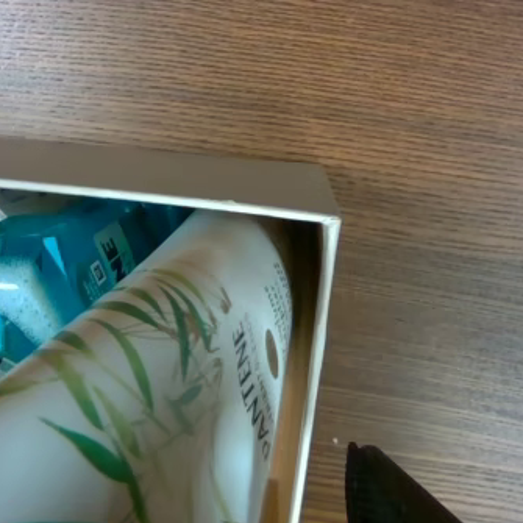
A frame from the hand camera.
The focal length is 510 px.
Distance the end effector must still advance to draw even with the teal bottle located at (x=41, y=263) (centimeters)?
5.3 cm from the fingertips.

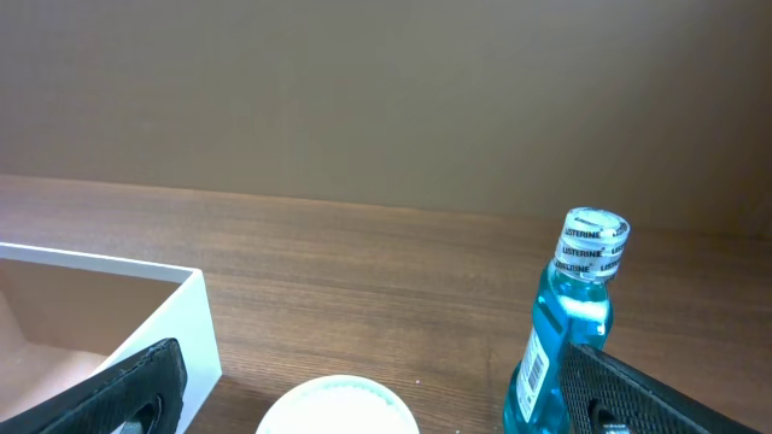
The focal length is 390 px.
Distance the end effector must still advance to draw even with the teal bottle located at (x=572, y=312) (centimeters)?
8.9 cm from the fingertips.

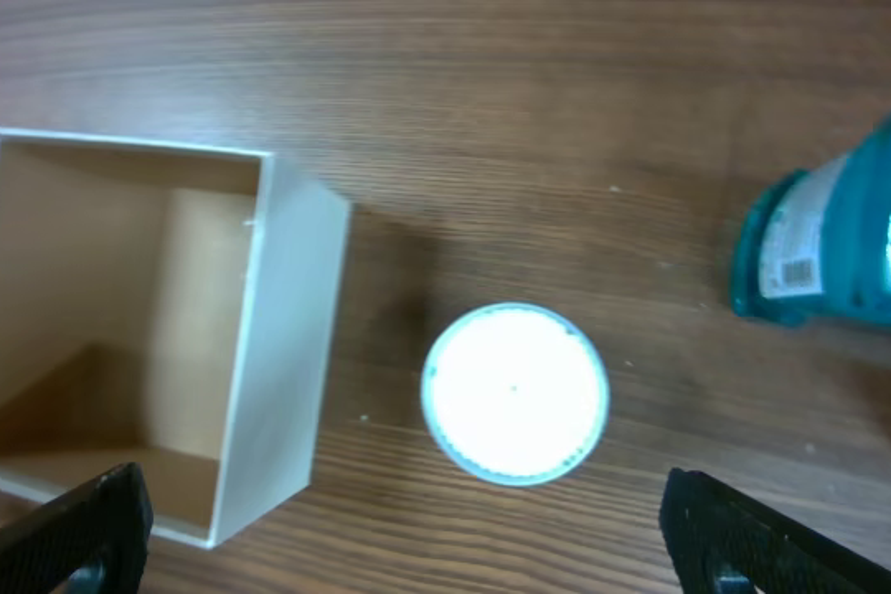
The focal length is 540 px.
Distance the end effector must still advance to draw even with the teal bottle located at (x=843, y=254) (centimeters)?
9.8 cm from the fingertips.

